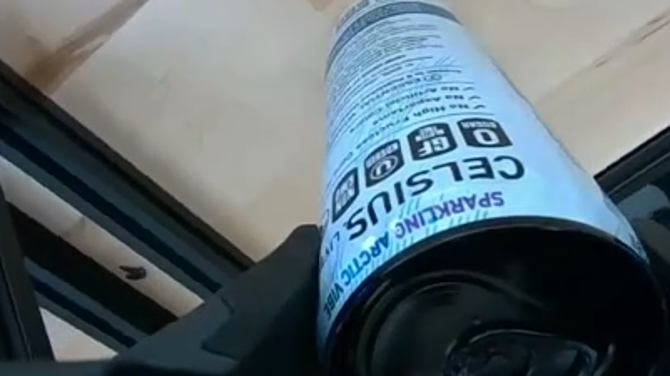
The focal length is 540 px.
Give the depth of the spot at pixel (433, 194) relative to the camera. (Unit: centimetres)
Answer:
About 7.9 centimetres from the camera.
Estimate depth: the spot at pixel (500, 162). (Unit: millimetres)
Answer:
Roughly 81 millimetres from the viewpoint.
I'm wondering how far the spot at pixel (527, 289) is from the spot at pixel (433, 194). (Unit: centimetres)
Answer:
It's about 2.0 centimetres.
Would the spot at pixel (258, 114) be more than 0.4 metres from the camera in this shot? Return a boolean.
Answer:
False
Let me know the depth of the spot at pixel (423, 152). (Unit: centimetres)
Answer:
I'd say 8.7 centimetres.
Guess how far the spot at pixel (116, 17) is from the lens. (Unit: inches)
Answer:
About 8.4 inches from the camera.
